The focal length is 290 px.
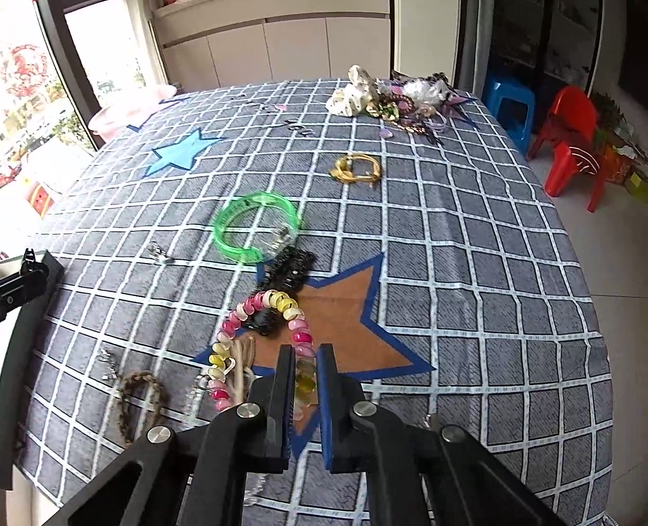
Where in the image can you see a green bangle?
[256, 233]

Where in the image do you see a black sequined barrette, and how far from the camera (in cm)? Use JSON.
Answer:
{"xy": [284, 273], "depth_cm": 22.5}

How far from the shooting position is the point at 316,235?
0.25 m

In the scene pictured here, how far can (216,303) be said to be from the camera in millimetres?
217

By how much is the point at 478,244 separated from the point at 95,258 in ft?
1.32

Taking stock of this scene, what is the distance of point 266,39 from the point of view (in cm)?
106.0

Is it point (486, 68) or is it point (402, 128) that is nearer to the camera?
point (402, 128)

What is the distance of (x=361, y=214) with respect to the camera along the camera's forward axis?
0.881ft

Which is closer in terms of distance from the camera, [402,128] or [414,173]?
[414,173]

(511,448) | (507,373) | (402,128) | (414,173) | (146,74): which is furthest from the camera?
(146,74)

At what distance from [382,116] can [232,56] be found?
121.5cm

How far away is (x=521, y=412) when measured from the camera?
0.497ft

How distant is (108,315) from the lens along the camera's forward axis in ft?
0.69

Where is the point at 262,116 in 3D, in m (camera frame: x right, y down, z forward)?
(-0.094, -0.236, 0.415)

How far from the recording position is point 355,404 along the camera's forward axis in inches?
2.90

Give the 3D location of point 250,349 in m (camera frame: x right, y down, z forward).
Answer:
(-0.052, 0.061, 0.193)

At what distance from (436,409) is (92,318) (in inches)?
11.96

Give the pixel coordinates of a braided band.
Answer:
(138, 397)

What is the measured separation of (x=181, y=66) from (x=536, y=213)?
1.63m

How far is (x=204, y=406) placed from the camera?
0.17 meters
